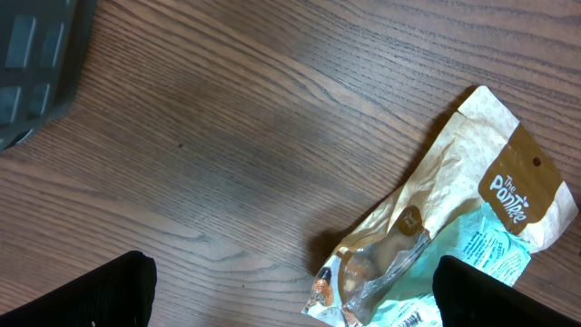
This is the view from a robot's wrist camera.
1. How far forward is the packet @ (485, 164), measured from the fingertips along where the gripper points in mm? Number only.
126
2. What direction, left or right, puts the gripper in line with the packet @ (485, 164)?
right
